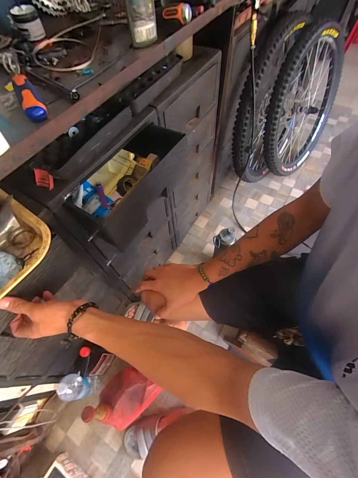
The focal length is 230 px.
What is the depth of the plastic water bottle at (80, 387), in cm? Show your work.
Edge pixels: (56, 390), (99, 382)
Physical span ≈ 16.4 cm
Span in the image = √((99 − 56)² + (390 − 382)²) = 44 px
Distance = focal length × physical span ÷ span in the image = 230 × 16.4 ÷ 44 = 85.7 cm
